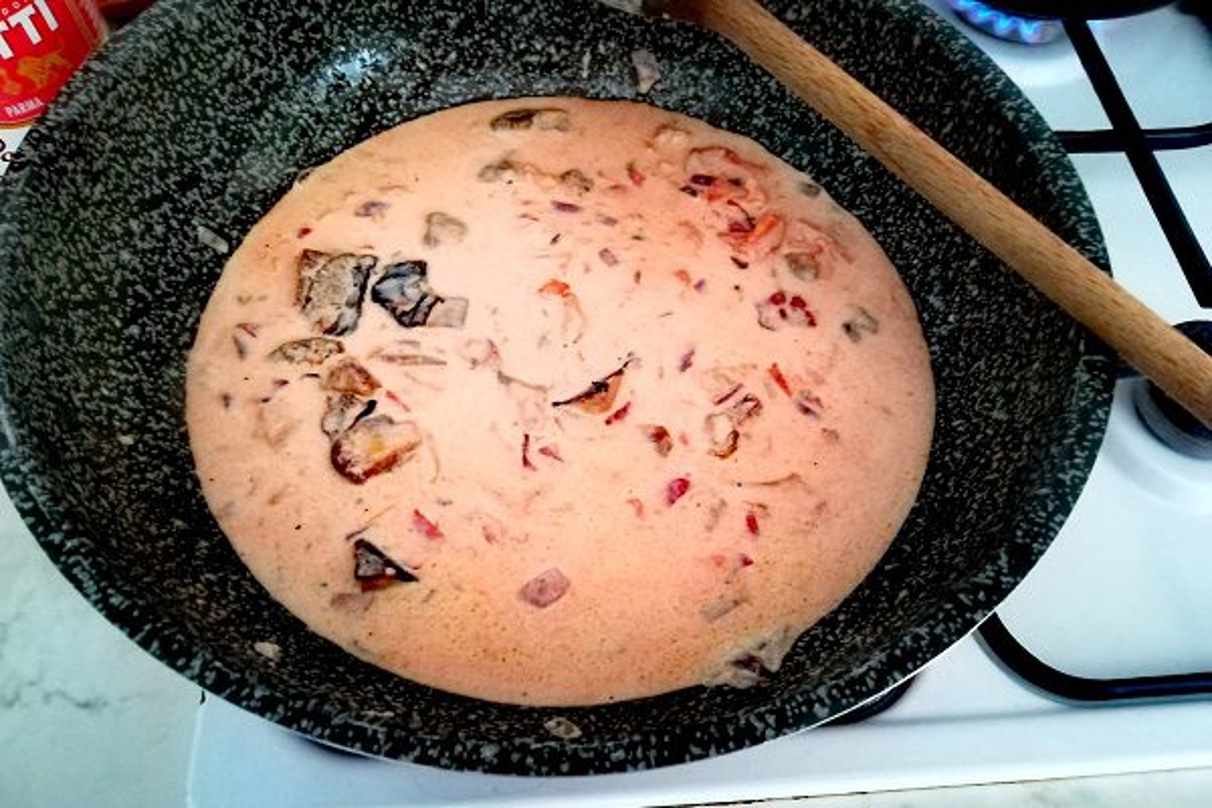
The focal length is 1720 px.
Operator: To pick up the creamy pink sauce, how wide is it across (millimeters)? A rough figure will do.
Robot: roughly 200 mm
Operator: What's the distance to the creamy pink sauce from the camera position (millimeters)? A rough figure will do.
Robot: roughly 452 mm
